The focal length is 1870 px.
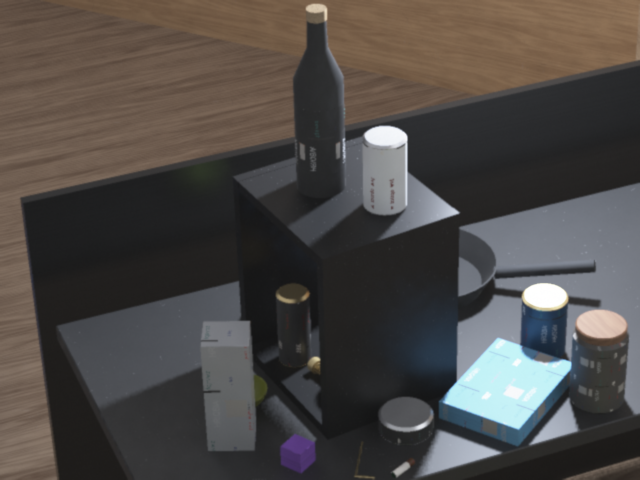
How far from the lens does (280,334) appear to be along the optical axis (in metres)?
2.99

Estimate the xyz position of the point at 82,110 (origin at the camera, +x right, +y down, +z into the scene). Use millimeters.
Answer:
(-690, -376, 5430)

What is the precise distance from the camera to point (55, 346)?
130.26 inches

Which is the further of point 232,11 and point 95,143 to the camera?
point 232,11

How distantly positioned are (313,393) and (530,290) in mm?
392

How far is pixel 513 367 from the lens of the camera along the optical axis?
297.9 cm

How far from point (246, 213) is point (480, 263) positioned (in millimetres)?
521

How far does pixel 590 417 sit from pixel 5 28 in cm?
343.3

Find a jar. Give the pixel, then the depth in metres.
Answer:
(599, 361), 2.866 metres

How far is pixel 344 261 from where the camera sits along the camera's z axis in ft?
8.97

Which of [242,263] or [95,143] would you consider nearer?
[242,263]

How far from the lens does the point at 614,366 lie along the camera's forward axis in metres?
2.88

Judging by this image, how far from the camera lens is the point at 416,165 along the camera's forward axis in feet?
11.21

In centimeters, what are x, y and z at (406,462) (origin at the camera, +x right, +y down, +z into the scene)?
(13.1, 33.6, 282.3)

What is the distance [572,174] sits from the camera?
3570 millimetres

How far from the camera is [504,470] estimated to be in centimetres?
390.2

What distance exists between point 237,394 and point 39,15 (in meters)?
3.39

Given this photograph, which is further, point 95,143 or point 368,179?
point 95,143
